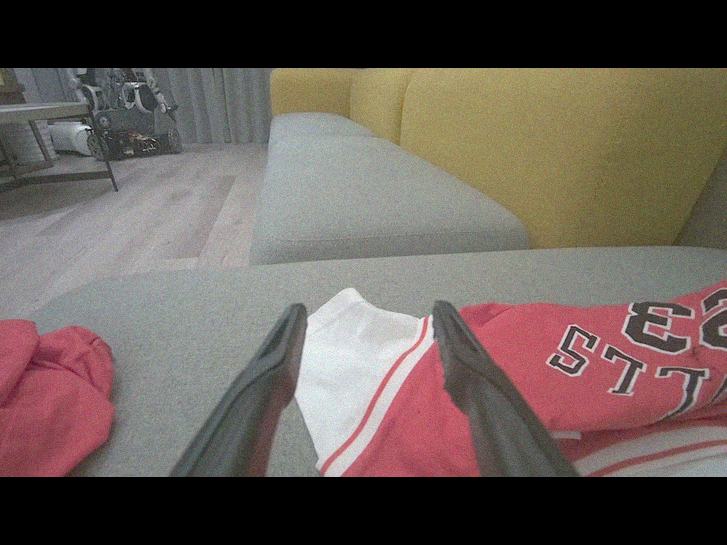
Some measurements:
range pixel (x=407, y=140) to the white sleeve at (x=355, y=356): 1369 mm.
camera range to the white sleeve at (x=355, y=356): 231 mm.
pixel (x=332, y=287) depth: 342 mm.
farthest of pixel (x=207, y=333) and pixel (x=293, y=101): Pixel (x=293, y=101).
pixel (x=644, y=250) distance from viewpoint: 473 mm.
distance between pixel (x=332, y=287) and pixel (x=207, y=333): 128 mm.
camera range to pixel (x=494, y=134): 822 mm.
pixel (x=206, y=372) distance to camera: 236 mm.
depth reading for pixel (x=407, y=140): 1422 mm.
